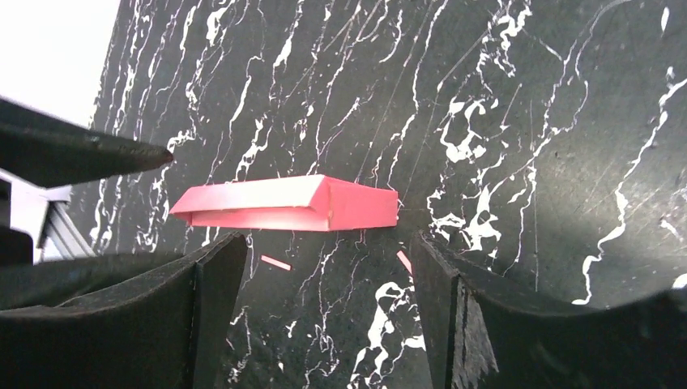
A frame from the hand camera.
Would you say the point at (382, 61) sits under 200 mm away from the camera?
No

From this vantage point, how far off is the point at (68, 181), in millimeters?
About 196 mm

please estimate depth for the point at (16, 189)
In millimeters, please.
About 560 mm

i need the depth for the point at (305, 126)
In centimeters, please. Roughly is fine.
About 30 cm

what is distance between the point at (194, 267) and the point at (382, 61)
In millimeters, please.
About 216 mm

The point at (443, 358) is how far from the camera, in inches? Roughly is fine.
About 4 in

